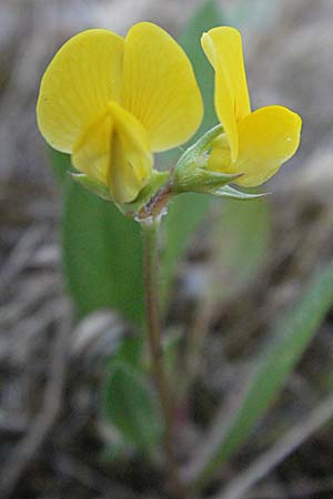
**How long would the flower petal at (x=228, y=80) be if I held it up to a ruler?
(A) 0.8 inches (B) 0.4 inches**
B

